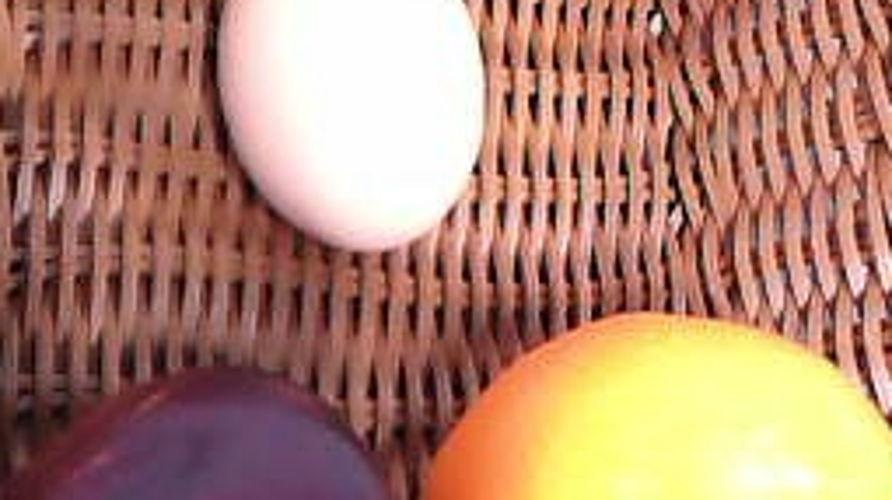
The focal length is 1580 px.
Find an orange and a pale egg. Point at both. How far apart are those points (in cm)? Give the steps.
Orange: pixel (687, 466), depth ≈ 21.9 cm
Pale egg: pixel (351, 89), depth ≈ 24.9 cm
Difference across the image ≈ 7.3 cm
Depth difference = 24.9 - 21.9 = 3.0 cm
Straight-line distance = √(difference across the image² + depth difference²) = √(7.3² + 3.0²) = 7.9 cm
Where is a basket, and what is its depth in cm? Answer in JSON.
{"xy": [750, 117], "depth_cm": 30.1}
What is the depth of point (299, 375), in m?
0.27
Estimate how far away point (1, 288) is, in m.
0.25
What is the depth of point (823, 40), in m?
0.29
